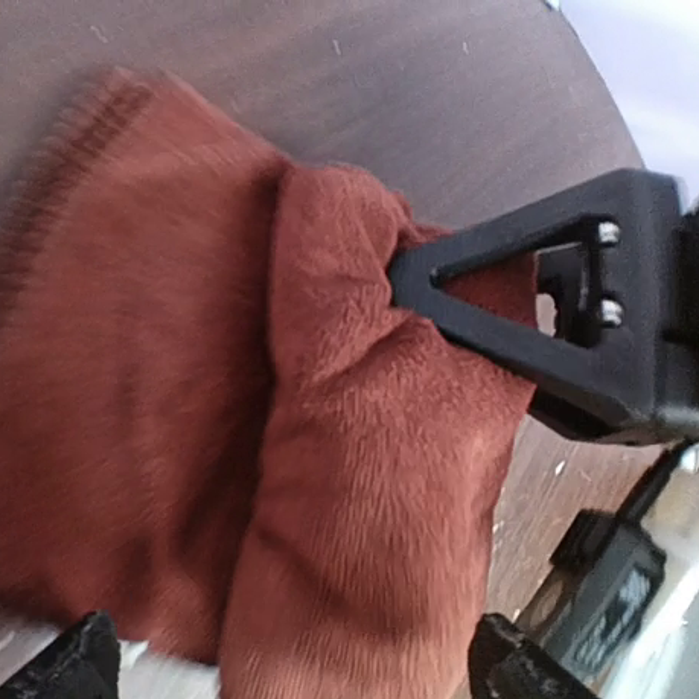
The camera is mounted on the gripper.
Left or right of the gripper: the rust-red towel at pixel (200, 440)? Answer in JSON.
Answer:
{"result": "left"}
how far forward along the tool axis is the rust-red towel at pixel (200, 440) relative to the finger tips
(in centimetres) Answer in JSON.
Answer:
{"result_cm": 5.4}
